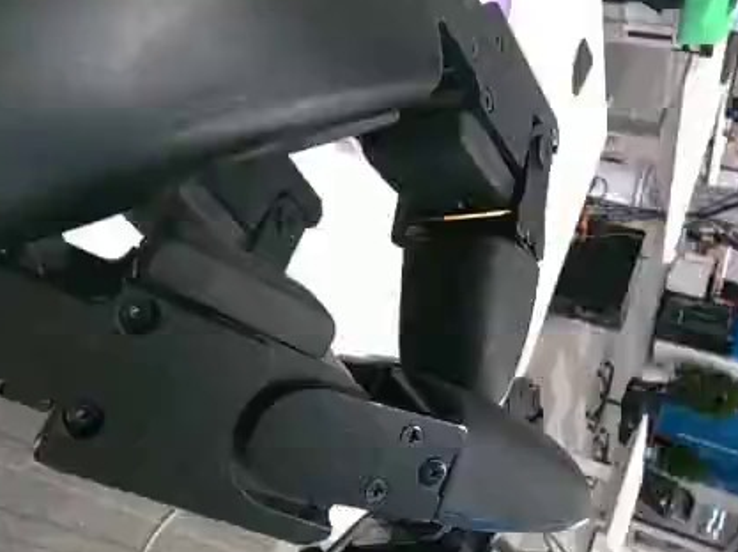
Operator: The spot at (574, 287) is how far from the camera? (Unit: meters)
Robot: 2.667 meters
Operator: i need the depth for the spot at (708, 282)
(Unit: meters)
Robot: 4.938 meters
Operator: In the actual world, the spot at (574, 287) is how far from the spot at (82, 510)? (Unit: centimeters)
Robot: 194.3 centimeters
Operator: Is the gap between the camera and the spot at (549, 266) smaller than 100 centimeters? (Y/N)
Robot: Y
